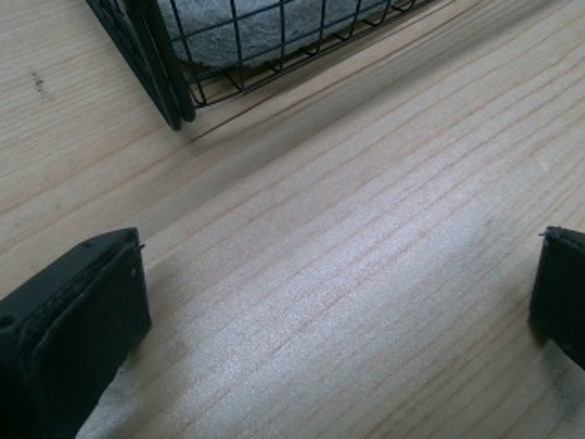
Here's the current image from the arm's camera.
Check whether the surface at <523, 196> lies at a greater depth than the surface at <28, 85>. (yes/no)
no
I need to know: is the surface at <92, 138> nearer the camera than the surface at <414, 267> is? (yes/no)
no
The grey sponge located at <275, 24> or the surface at <452, 366>: which one is nearer the camera?
the surface at <452, 366>
i need the depth for the surface at <57, 156>
No need to be exact.
121 mm
